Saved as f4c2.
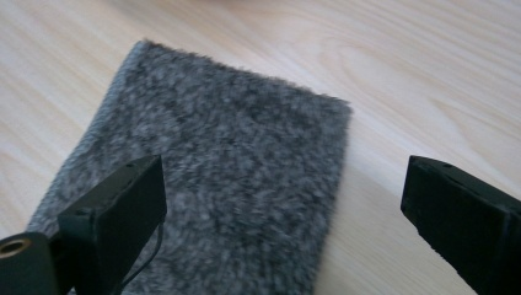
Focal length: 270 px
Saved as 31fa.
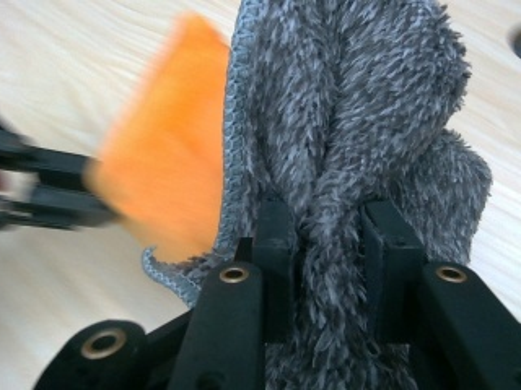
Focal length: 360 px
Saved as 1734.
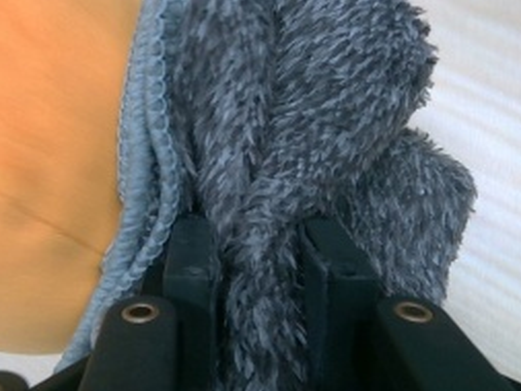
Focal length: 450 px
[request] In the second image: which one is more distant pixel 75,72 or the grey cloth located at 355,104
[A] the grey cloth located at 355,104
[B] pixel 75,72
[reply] [B]
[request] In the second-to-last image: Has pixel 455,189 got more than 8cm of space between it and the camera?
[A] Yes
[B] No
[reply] [A]
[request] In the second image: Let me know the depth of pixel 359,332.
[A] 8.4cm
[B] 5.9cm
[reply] [A]
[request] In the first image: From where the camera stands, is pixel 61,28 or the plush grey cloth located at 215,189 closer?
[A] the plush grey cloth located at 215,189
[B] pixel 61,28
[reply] [A]
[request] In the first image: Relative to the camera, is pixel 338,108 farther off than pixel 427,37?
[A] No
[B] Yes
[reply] [A]
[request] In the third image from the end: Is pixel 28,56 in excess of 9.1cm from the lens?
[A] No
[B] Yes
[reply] [B]
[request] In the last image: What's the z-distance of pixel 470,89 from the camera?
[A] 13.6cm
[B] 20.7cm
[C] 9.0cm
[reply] [B]
